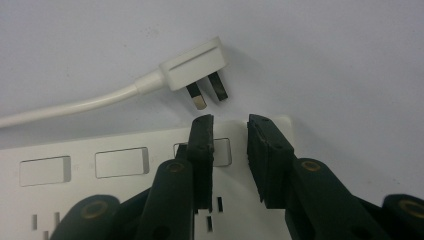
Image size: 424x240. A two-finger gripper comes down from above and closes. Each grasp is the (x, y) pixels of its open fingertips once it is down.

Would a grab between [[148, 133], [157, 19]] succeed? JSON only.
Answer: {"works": false, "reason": "slips"}

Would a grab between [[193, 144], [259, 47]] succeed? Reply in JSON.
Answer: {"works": false, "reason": "slips"}

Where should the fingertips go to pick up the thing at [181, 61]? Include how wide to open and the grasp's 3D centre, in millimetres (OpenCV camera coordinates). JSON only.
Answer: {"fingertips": [[175, 53], [229, 104]], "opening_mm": 47, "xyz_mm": [-6, -26, 133]}

